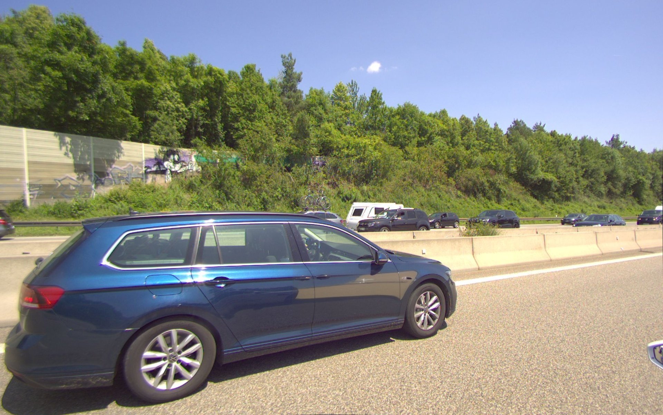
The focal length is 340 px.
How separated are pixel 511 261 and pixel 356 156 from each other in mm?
36685

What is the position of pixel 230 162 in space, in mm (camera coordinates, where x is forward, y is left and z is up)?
(31246, 9563, 4177)

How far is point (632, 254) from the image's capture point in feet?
38.6

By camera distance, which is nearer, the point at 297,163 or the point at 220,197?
the point at 220,197

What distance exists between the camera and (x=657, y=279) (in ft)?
24.9

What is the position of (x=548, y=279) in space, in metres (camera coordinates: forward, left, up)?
(7.38, -4.66, -1.46)

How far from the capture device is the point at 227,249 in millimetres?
2990

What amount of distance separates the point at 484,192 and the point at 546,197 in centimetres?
1830

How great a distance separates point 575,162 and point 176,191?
74.7m

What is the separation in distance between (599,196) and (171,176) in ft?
285

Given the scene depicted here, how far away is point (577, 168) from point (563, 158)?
312 centimetres

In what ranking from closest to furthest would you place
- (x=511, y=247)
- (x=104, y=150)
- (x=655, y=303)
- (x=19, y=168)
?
(x=655, y=303), (x=511, y=247), (x=19, y=168), (x=104, y=150)

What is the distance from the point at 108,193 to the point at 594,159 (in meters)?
94.2

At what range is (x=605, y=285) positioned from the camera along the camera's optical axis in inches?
271

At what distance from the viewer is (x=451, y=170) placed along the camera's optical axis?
53.2m

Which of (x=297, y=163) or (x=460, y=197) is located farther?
(x=460, y=197)

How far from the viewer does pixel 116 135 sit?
91.5ft

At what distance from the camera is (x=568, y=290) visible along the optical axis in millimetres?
6374

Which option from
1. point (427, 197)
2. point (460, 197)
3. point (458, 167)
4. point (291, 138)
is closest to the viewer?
point (291, 138)

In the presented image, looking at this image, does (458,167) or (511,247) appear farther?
(458,167)

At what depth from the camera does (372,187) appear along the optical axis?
43274mm

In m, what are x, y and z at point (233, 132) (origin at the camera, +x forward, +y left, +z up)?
(36.21, 10.67, 7.89)

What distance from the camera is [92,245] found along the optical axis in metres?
2.56
